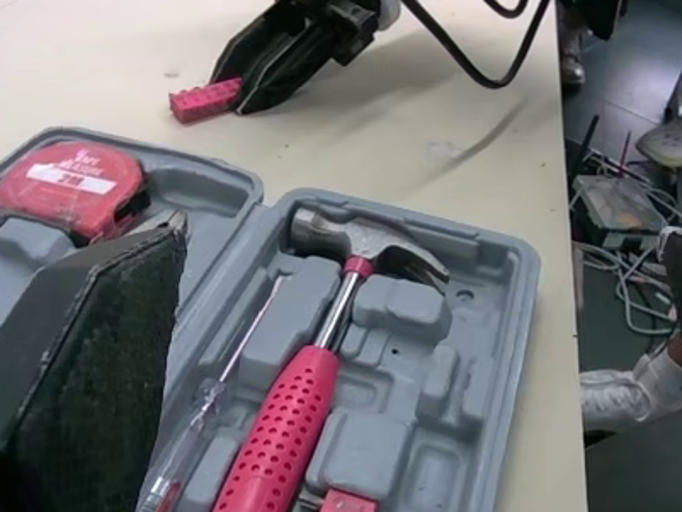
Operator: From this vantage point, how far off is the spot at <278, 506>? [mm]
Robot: 203 mm
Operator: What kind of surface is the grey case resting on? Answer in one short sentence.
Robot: It is resting on a plain cream-coloured tabletop.
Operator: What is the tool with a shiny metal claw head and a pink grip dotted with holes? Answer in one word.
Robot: Hammer
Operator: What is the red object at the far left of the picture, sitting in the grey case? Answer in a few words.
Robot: A tape measure
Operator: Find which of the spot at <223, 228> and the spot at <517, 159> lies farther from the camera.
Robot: The spot at <517, 159>
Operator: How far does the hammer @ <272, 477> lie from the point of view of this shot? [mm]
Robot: 207 mm
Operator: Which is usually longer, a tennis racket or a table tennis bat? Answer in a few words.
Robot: A tennis racket
